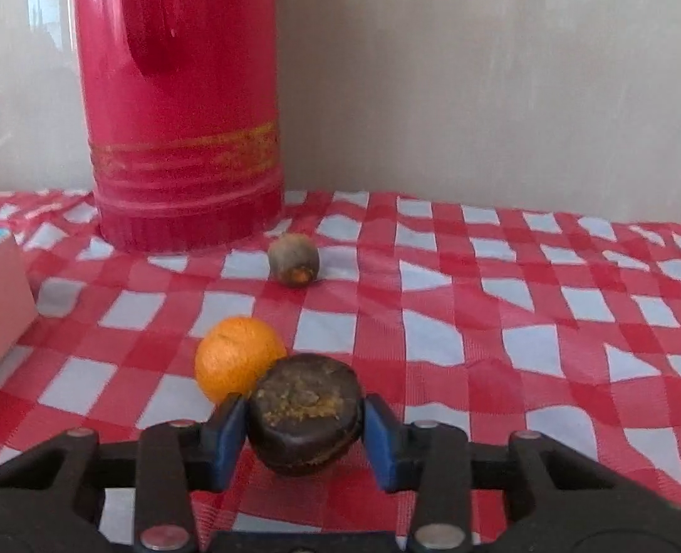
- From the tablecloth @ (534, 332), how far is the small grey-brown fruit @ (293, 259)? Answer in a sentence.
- The Euclidean distance from the tablecloth @ (534, 332) to the small grey-brown fruit @ (293, 259) measures 13.9 cm.
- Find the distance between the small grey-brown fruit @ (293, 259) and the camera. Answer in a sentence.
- The depth at the small grey-brown fruit @ (293, 259) is 26.2 cm.
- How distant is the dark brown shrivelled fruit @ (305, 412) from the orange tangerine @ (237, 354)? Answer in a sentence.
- A straight line from the orange tangerine @ (237, 354) to the dark brown shrivelled fruit @ (305, 412) would be 5.8 cm long.
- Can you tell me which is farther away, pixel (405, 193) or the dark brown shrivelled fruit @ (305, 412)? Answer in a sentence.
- In this photo, of pixel (405, 193) and the dark brown shrivelled fruit @ (305, 412), the more distant one is pixel (405, 193).
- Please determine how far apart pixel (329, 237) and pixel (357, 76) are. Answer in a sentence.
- Between pixel (329, 237) and pixel (357, 76), the distance is 15.9 cm.
